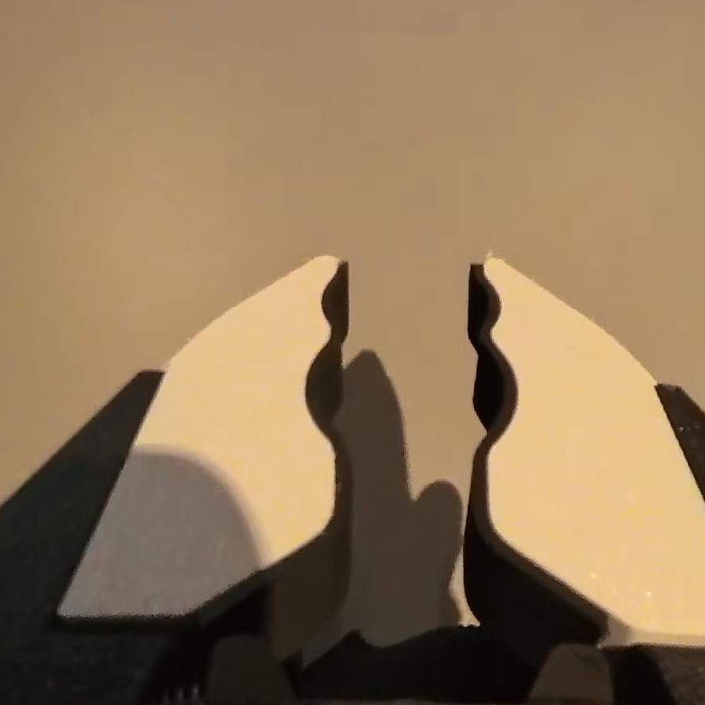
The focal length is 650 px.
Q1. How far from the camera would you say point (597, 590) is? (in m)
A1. Its depth is about 0.067m.

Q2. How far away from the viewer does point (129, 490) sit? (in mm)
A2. 80mm.

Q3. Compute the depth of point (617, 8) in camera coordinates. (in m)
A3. Roughly 0.327m.

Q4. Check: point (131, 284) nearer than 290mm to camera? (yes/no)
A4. Yes

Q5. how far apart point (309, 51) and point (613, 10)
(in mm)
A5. It comes to 182mm.

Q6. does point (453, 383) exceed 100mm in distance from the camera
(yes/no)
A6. Yes

